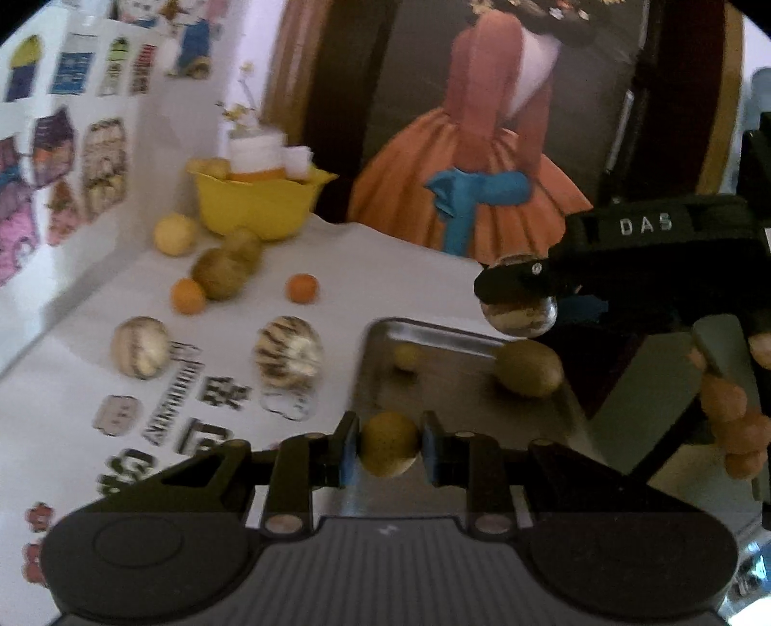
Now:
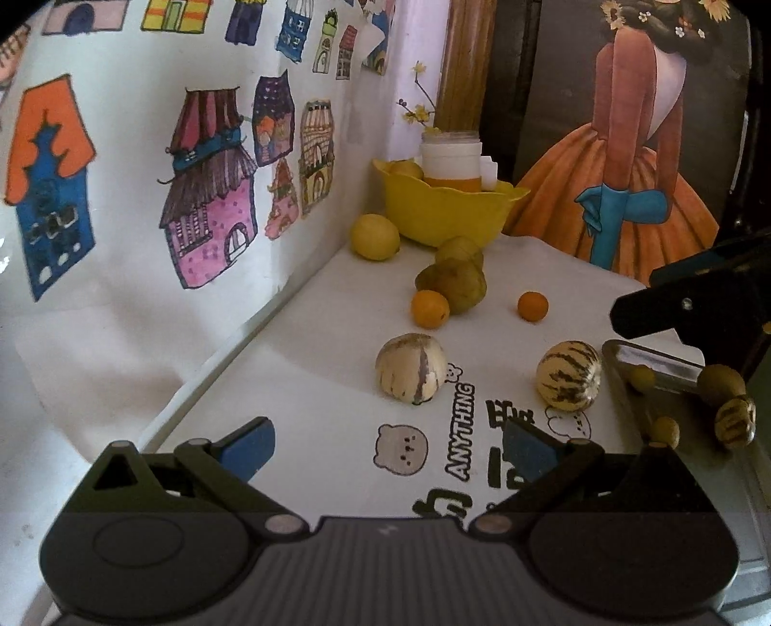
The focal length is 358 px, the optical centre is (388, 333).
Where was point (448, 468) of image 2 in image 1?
[145, 433]
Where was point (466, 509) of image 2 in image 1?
[146, 468]
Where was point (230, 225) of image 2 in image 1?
[16, 239]
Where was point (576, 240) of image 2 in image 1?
[427, 226]
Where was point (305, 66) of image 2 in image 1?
[89, 94]
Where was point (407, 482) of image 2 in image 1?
[110, 442]
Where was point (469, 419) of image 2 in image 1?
[182, 393]
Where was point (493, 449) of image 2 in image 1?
[191, 420]
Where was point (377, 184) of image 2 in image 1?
[196, 183]
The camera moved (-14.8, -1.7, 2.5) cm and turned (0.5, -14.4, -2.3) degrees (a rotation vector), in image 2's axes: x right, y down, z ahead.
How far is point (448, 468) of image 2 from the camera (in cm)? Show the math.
Match in image 1: (145, 433)
Lens distortion: too large to triangulate
Estimated depth ≈ 20.0 cm
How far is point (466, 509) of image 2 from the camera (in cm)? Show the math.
Match in image 1: (146, 468)
Lens distortion: too large to triangulate
Estimated depth ≈ 17.8 cm
